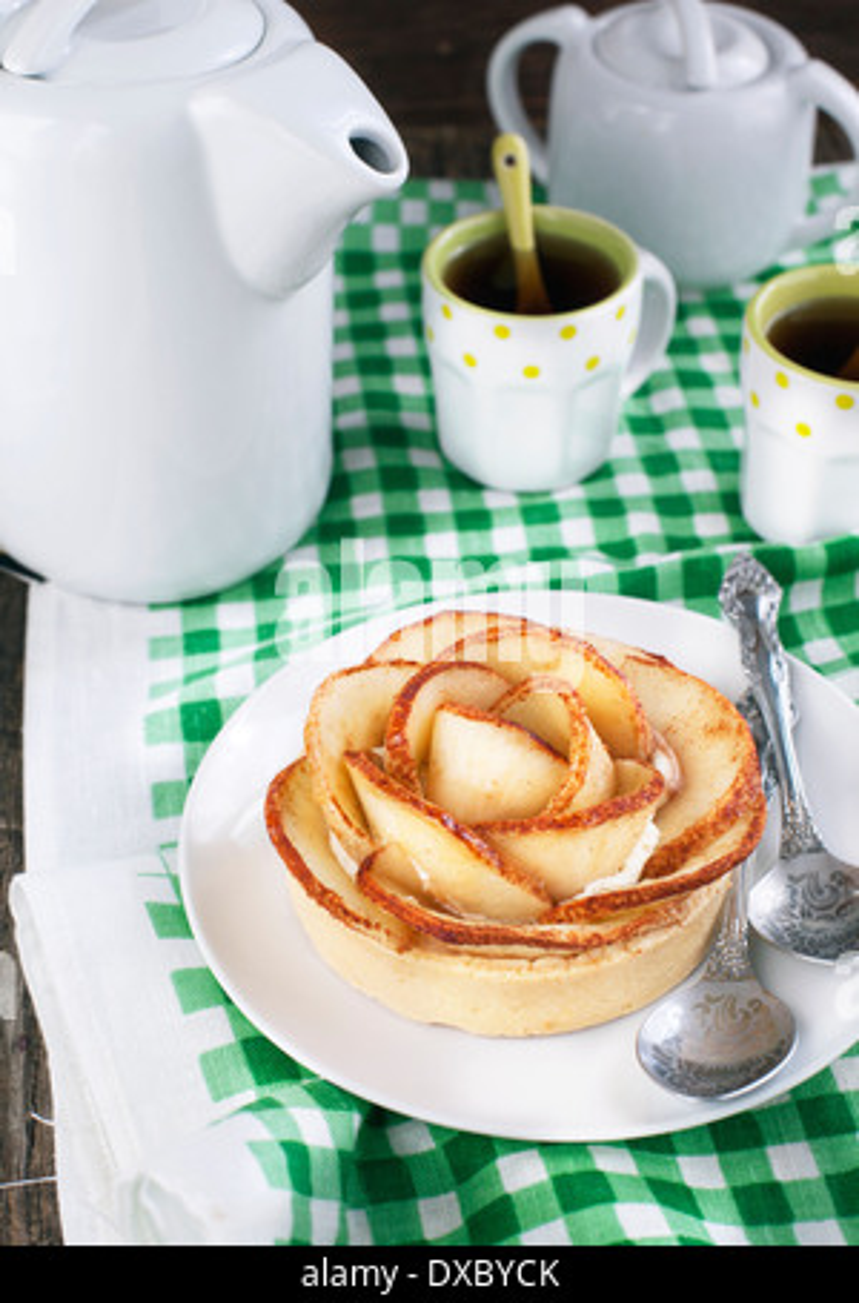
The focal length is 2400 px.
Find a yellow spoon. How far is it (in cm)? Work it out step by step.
Pixel: (519, 221)
Endpoints: (508, 133), (534, 313)
Size in the image = sqrt((534 - 508)^2 + (313 - 133)^2) = 182 px
Physical size ≈ 5.4 cm
Distance = focal length * physical size / size in the image = 2400 * 5.4 / 182 = 71.2 cm
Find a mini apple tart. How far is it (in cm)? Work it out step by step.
Pixel: (513, 823)
Endpoints: (273, 834), (760, 817)
Size in the image = sqrt((760 - 273)^2 + (834 - 817)^2) = 487 px
Physical size ≈ 11.1 cm
Distance = focal length * physical size / size in the image = 2400 * 11.1 / 487 = 54.7 cm
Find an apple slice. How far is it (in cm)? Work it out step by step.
Pixel: (491, 935)
Endpoints: (359, 886), (674, 920)
Size in the image = sqrt((674 - 359)^2 + (920 - 886)^2) = 317 px
Physical size ≈ 7.0 cm
Distance = focal length * physical size / size in the image = 2400 * 7.0 / 317 = 53.0 cm
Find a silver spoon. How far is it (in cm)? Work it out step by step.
Pixel: (720, 1020)
Endpoints: (697, 1098), (748, 863)
Size in the image = sqrt((748 - 697)^2 + (1098 - 863)^2) = 240 px
Physical size ≈ 5.4 cm
Distance = focal length * physical size / size in the image = 2400 * 5.4 / 240 = 54.0 cm
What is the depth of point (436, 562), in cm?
71.2
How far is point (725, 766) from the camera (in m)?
0.56
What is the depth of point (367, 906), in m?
0.54
